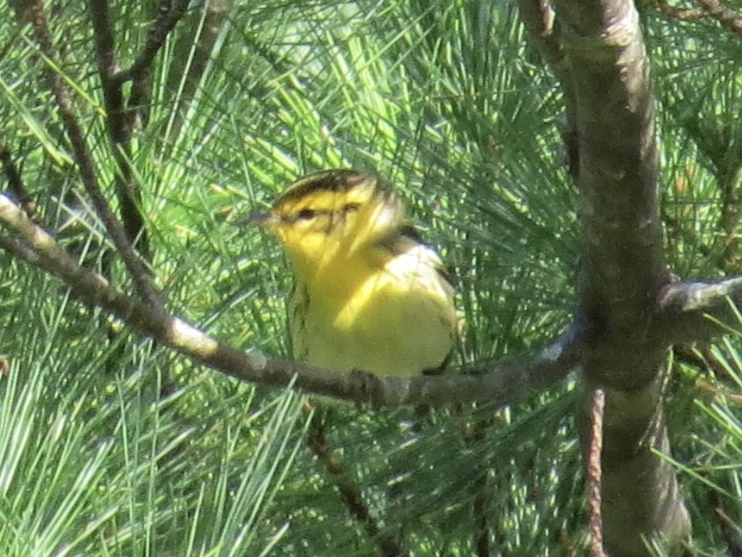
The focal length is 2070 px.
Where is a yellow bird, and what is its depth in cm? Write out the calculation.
Location: (361, 277)
Opposite edges: (303, 177), (415, 373)
Size in pixels = √((415 - 303)² + (373 - 177)²) = 226 px
Actual size ≈ 6.2 cm
Depth = focal length · actual size / size in pixels = 2070 · 6.2 / 226 = 56.8 cm
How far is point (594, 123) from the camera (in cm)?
44.8
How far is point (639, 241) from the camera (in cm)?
47.0
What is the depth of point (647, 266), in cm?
47.4
